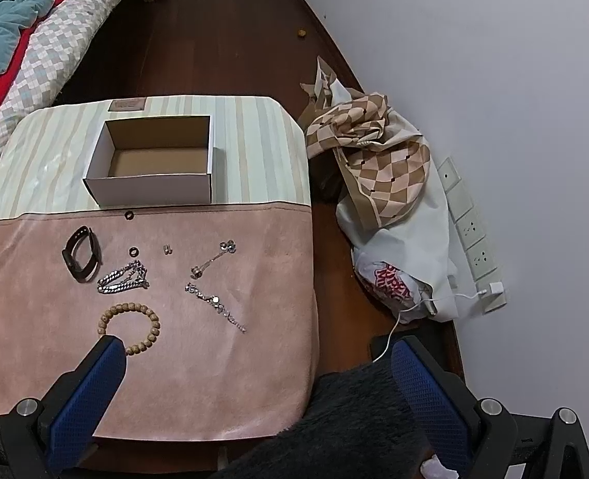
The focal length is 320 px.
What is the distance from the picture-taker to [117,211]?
0.422 meters

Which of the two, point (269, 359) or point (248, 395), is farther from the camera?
point (269, 359)

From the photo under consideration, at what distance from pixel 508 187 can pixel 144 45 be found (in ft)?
5.741

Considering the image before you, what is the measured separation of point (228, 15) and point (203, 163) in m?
1.760

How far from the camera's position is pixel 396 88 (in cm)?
105.8

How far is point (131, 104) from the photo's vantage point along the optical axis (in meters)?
0.526

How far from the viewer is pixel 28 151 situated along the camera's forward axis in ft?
1.423

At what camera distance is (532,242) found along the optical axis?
58.6 cm

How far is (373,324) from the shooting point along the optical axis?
89.7 cm

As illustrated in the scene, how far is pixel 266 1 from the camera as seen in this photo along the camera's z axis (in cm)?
184.1

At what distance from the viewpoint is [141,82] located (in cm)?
119.6

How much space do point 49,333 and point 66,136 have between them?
1.217ft

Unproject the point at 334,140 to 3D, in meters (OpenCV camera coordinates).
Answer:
(0.108, -0.261, 0.811)

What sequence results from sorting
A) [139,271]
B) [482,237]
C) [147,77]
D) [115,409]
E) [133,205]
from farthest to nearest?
[147,77] > [482,237] > [133,205] > [139,271] > [115,409]

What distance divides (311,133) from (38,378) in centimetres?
86.1

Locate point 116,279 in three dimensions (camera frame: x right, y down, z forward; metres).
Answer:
(-0.238, 0.054, 0.378)

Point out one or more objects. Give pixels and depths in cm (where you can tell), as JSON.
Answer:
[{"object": "hairpin", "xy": [212, 258], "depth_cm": 42.2}, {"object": "thin silver bracelet", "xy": [216, 305]}, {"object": "wooden bead bracelet", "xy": [131, 321]}, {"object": "black wristband", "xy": [81, 255], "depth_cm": 38.0}, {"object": "open cardboard box", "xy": [152, 194], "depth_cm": 41.6}, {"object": "silver chain", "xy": [123, 278]}]

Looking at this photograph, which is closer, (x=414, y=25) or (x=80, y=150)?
(x=80, y=150)
